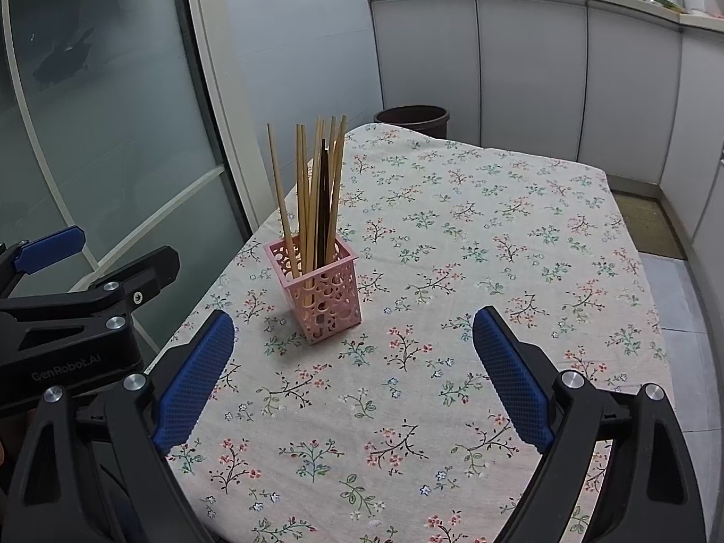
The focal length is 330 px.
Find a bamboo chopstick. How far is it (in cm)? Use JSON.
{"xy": [290, 247], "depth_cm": 34.6}
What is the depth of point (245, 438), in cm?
25.7
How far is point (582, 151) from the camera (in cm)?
99.4
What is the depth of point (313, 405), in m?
0.285
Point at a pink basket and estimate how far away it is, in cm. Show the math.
Location: (322, 300)
Endpoints: (285, 296), (354, 267)
Apparent size = √((354 − 285)² + (296 − 267)²) = 75 px
True size ≈ 7.3 cm
Distance from the camera = focal length × true size / apparent size = 330 × 7.3 / 75 = 32.1 cm
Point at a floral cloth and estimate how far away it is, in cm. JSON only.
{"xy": [373, 444], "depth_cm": 24.6}
